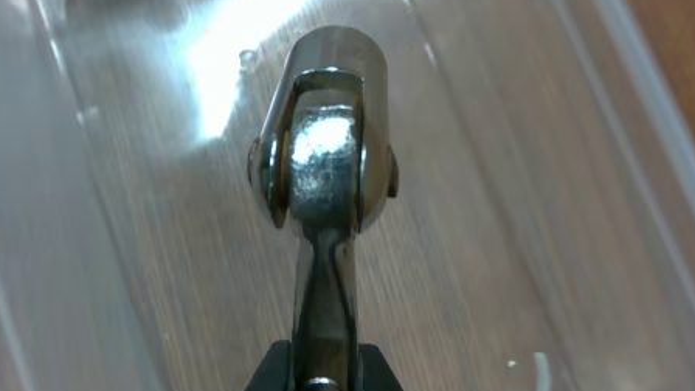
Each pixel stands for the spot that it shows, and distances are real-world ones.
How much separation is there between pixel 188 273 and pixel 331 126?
162 mm

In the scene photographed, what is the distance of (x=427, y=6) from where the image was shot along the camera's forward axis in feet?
0.783

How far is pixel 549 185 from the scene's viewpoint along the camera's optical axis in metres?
0.235

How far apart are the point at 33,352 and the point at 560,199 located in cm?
23.7

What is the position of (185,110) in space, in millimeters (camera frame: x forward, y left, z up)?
(218, 72, 37)

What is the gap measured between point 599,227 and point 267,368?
0.203 meters

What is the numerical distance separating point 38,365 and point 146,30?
14.9cm

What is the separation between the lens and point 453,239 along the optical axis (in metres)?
0.226

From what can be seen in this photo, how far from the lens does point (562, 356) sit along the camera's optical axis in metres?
0.226

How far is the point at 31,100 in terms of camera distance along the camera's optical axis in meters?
0.211

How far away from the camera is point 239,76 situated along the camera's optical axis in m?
0.223

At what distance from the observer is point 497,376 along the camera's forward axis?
0.727 feet

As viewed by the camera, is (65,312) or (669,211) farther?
(669,211)

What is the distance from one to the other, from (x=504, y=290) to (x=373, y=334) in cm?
6.2

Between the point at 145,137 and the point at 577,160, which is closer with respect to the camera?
the point at 145,137

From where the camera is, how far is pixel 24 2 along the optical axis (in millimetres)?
215

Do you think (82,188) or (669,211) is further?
(669,211)

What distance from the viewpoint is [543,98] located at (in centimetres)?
24.0

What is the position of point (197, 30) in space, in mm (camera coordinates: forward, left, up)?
(223, 68, 75)

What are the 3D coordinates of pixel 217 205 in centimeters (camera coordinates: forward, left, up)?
(21.5, 5.6, -0.4)

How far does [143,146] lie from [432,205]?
130 millimetres
